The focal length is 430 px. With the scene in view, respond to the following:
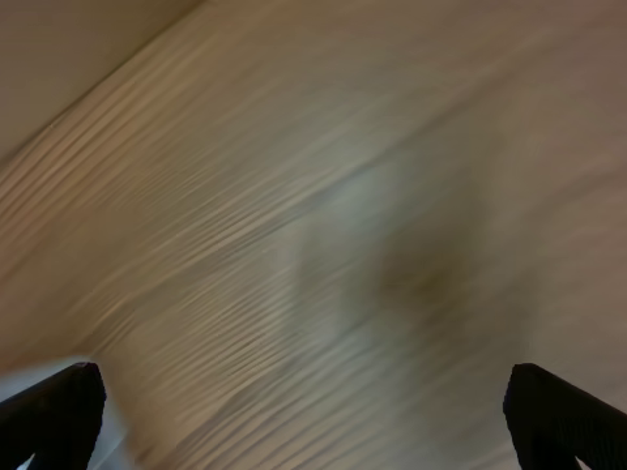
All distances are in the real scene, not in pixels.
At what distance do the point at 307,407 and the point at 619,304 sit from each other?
21.1 cm

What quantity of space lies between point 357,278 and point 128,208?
17.9 cm

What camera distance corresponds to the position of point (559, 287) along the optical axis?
27.3cm

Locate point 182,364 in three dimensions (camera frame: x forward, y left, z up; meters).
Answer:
(0.311, 0.098, -0.096)

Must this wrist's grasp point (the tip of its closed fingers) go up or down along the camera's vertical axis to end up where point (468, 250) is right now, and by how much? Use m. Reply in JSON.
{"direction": "up", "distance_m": 0.025}

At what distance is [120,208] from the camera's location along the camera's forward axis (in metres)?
0.317

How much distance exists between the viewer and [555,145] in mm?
272

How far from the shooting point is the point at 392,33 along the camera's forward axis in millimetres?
286

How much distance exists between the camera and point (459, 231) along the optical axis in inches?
11.07

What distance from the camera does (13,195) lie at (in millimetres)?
331

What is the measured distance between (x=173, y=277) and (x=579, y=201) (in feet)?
0.915

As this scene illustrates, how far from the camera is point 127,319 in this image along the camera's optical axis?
317mm

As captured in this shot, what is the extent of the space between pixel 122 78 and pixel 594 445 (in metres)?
0.347

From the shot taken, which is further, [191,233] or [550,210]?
[191,233]

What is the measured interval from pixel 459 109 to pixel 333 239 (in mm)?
119

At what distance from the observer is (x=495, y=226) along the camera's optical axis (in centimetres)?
27.8

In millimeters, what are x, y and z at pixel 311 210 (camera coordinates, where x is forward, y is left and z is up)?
(295, 2, 17)

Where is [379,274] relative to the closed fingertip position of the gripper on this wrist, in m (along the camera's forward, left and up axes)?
(0.194, -0.048, 0.008)

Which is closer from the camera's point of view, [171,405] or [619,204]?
[619,204]

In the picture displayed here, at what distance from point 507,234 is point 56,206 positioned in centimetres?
33.1

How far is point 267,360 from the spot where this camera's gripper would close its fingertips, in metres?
0.216

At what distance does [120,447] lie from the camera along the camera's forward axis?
12.55 inches

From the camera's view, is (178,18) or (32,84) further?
(178,18)

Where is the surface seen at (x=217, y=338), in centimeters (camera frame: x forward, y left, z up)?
(30.7, 7.0, -7.6)

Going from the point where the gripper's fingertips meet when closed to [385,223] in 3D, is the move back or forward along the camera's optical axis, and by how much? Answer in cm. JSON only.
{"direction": "forward", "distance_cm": 19.3}
